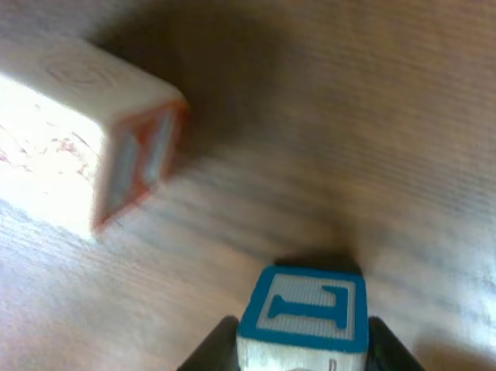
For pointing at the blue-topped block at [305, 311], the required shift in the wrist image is up.
